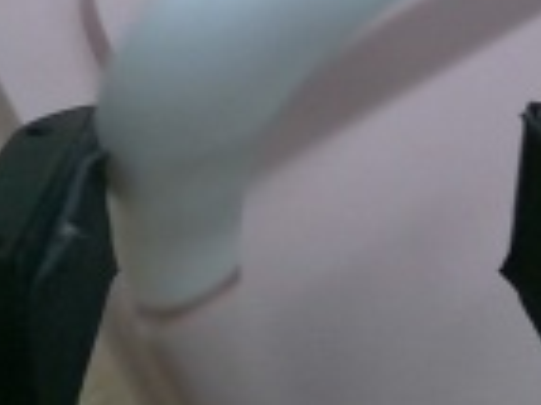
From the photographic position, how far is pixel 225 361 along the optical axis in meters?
0.137

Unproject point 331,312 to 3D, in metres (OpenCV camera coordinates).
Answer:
(0.010, 0.019, 0.147)

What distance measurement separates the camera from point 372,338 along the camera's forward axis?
0.148 metres

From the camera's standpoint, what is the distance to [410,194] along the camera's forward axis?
15.4 centimetres

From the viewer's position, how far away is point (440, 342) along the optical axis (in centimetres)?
15.2

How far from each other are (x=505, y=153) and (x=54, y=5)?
90 millimetres

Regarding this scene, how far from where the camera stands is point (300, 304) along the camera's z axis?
0.145 meters

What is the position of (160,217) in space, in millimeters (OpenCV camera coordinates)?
(-14, 2, 102)

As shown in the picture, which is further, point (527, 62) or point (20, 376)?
point (527, 62)

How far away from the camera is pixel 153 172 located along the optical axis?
0.312 ft

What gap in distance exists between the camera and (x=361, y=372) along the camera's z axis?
14.6cm

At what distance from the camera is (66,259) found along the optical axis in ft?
0.267

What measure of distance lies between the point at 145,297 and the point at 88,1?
0.053 meters

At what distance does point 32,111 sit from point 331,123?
54mm

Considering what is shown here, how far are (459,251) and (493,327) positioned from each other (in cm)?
1.4

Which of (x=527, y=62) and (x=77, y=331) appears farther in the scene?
(x=527, y=62)

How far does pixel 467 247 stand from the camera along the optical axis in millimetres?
154

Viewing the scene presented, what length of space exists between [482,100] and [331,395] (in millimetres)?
64

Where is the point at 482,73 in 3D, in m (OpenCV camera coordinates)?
(0.042, -0.026, 0.163)
